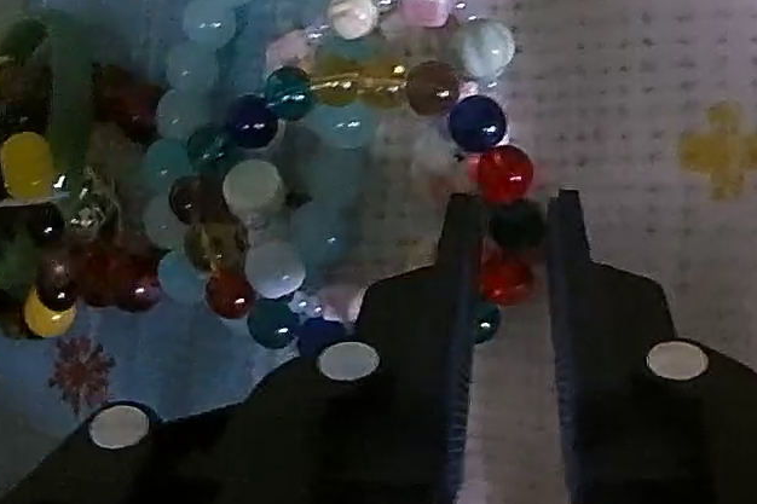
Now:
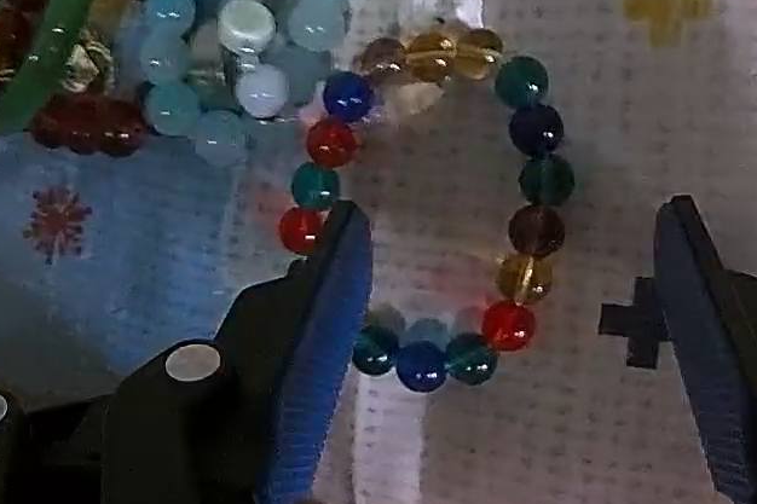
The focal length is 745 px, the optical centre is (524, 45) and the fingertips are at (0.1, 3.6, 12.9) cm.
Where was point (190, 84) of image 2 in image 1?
[199, 252]
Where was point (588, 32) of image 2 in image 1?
[639, 184]
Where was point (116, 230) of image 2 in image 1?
[142, 383]
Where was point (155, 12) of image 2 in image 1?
[154, 169]
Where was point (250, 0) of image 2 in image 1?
[258, 160]
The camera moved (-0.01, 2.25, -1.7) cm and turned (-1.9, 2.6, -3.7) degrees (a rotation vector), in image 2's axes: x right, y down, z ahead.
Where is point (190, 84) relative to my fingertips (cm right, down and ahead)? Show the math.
Match in image 1: (199, 252)
Lens distortion: too large to triangulate
Depth by eye ≈ 14.4 cm
Right of the camera ≈ -7.0 cm
Down from the camera ≈ 0.8 cm
From the fingertips = (right, down, depth) − fingertips = (-7.0, 0.8, 14.4) − (0.1, 3.6, 12.9) = (-7.1, -2.8, 1.5) cm
Between the fingers? no
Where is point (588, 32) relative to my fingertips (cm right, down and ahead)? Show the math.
Match in image 1: (639, 184)
Lens distortion: small
With the camera's turn undone = (639, 184) rotated by (1.9, -2.6, 3.7) degrees = (596, 164)
Parallax in y = 164 − 32 = 132 px
Pixels from centre = 164 − 45 = 119 px
Depth = (focal length × move down − pixels from centre × move ahead) ÷ parallax = (745 × 2.25 − 119 × (-1.7)) ÷ 132 = (1676.25 − (-202.3)) ÷ 132 = 1878.55 ÷ 132 = 14.2 cm
Right of the camera = (x − centre x) × depth ÷ focal length = (588 − 524) × 14.2 ÷ 745 = 1.2 cm
Down from the camera = (y − centre y) × depth ÷ focal length = (32 − 45) × 14.2 ÷ 745 = -0.2 cm
From the fingertips = (right, down, depth) − fingertips = (1.2, -0.2, 14.2) − (0.1, 3.6, 12.9) = (1.1, -3.8, 1.3) cm
Between the fingers? no
